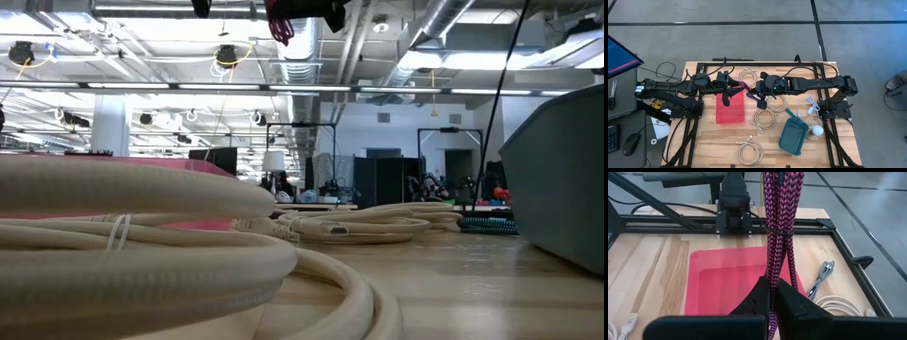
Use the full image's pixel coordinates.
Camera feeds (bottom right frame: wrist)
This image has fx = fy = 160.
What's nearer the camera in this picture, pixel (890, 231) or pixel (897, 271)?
Pixel (897, 271).
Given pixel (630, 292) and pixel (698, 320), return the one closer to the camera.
Pixel (698, 320).
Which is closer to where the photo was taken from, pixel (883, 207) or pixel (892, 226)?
Pixel (892, 226).
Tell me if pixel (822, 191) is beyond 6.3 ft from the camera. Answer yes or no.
Yes.
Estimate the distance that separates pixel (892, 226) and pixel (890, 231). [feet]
About 0.6 ft.
